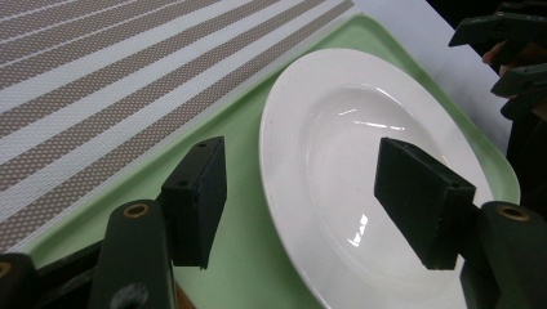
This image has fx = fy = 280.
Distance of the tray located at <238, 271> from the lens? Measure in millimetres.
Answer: About 154 mm.
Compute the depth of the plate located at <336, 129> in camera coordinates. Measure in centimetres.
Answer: Looks like 22.1 cm.
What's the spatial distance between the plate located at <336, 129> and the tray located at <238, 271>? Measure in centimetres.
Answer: Just about 12.7 cm.
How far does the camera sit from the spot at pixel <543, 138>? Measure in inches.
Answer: It's 13.7 in away.
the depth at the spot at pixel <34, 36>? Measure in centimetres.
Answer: 15.8 cm, roughly.
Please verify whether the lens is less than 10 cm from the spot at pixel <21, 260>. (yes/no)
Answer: Yes.
